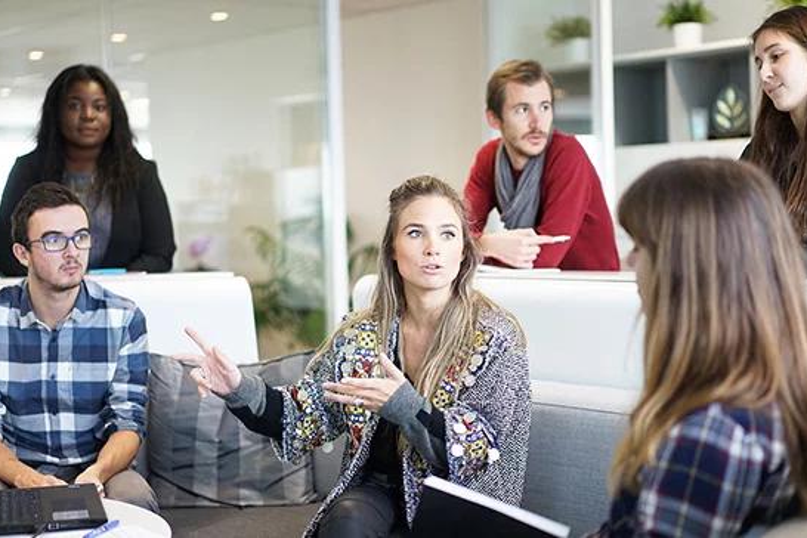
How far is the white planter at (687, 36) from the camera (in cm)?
625.0
